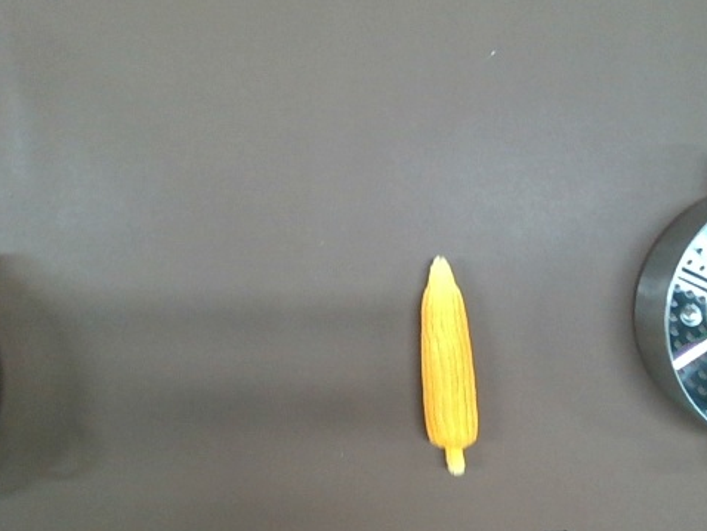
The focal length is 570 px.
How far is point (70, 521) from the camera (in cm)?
60.7
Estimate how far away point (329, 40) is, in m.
0.527
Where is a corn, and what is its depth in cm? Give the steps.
Location: (450, 408)
Edges: (439, 256), (455, 475)
Apparent span = √((455 - 439)² + (475 - 256)²) = 220 px
True span ≈ 21.4 cm
Depth = focal length × true span / apparent span = 570 × 21.4 / 220 = 55.4 cm
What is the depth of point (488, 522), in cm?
58.9
